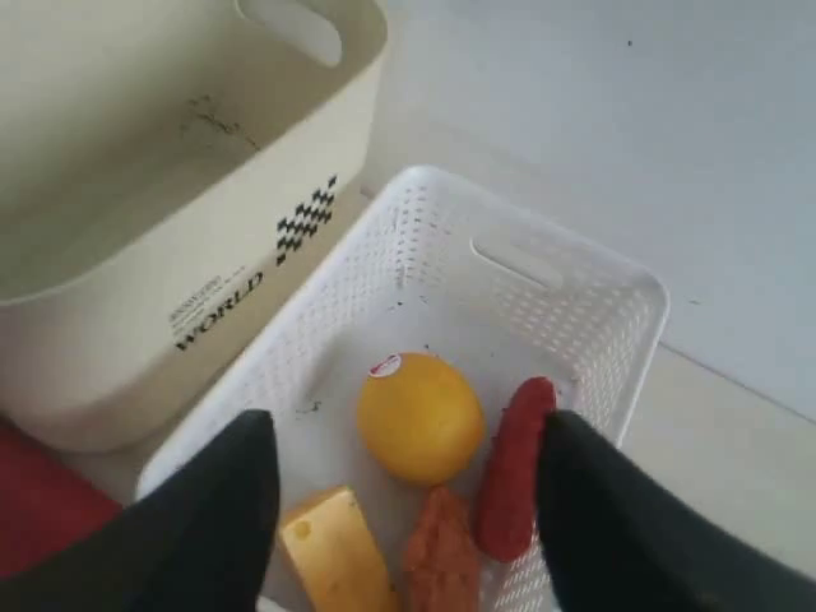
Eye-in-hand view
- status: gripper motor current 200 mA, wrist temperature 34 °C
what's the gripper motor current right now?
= the gripper motor current is 200 mA.
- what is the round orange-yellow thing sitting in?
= a white perforated basket
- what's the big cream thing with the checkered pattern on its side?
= it's a cream bin with a handle hole and printed lettering.
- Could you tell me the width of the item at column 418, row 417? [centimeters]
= 5.6
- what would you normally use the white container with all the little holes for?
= holding and carrying small items
